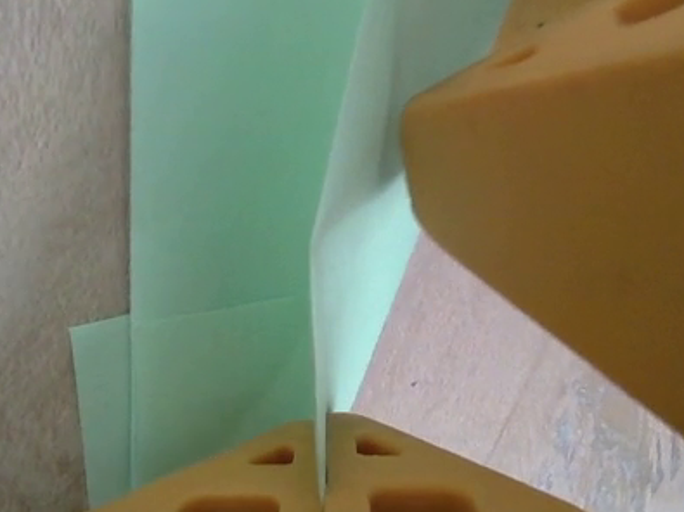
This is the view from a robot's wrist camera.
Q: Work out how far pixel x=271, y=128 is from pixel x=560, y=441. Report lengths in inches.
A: 4.7in
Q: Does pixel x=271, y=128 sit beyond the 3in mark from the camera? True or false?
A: true
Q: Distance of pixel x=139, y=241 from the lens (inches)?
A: 3.3in
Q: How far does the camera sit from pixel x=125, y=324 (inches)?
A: 3.3in
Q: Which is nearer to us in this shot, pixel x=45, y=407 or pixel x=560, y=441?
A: pixel x=45, y=407
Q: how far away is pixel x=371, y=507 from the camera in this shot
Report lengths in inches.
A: 2.9in
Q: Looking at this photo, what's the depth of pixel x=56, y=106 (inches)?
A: 2.9in
